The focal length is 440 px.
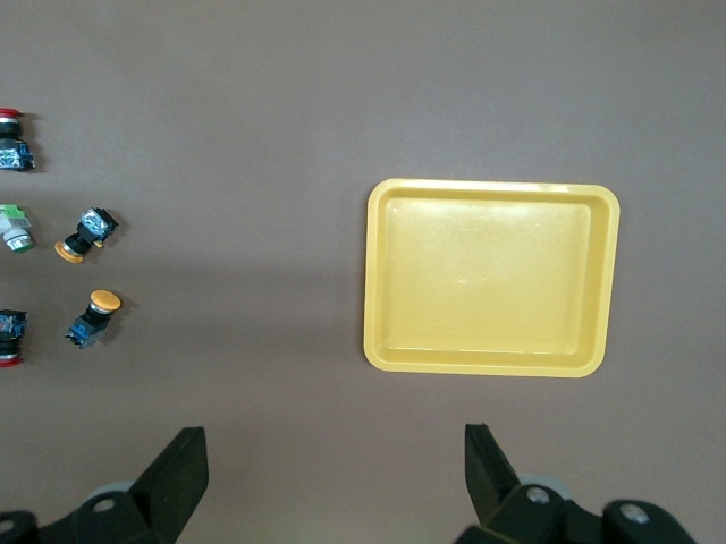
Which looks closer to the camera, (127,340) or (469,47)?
(469,47)

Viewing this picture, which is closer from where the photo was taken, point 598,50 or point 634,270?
point 598,50

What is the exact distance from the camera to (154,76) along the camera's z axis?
0.591 m

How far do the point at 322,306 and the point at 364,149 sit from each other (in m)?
0.228

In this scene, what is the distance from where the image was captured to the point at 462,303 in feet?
2.053

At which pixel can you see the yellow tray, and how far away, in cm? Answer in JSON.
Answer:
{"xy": [488, 365], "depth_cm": 61.2}

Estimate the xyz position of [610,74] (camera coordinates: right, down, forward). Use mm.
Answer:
(325, -265, 577)

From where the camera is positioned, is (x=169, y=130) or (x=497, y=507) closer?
(x=497, y=507)

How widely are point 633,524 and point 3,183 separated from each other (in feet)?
2.608

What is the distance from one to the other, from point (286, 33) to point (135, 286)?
1.348ft

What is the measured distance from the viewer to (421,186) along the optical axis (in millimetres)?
584

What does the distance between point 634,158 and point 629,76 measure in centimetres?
10.7

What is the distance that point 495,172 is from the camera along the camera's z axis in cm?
59.9

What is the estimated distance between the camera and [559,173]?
0.596 meters

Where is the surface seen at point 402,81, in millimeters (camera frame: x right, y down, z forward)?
(49, -258, 585)

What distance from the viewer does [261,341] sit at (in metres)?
0.639

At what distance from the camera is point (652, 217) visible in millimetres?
601

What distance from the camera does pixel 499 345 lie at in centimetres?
63.3
